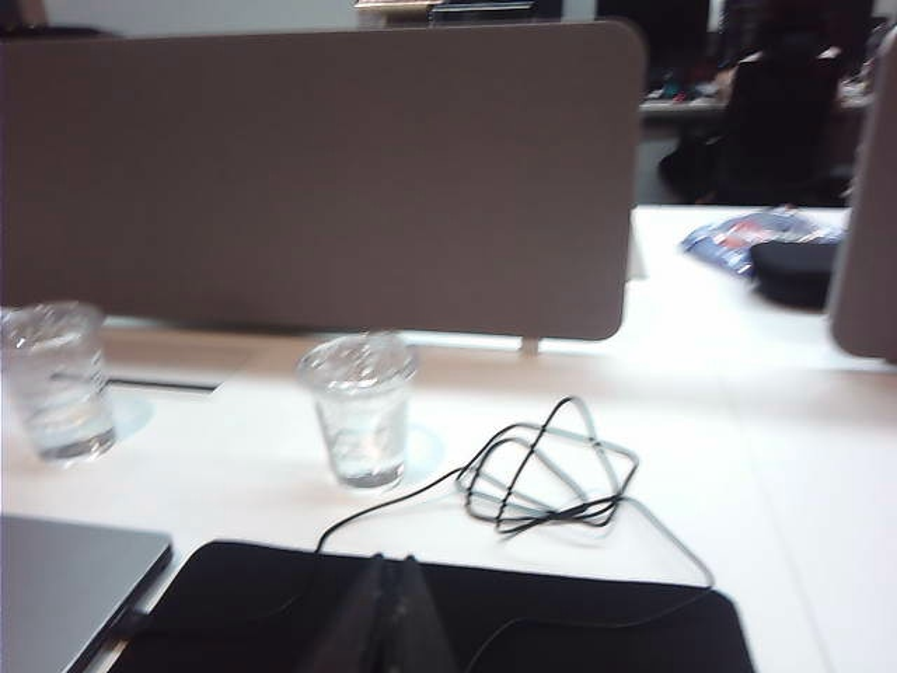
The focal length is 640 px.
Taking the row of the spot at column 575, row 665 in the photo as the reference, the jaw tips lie above it.
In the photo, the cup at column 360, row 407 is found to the left of the gripper.
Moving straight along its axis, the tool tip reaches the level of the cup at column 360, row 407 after 303 millimetres.
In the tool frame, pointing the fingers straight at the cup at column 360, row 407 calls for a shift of 67 millimetres left and 205 millimetres down.
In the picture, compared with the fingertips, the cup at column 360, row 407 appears higher.
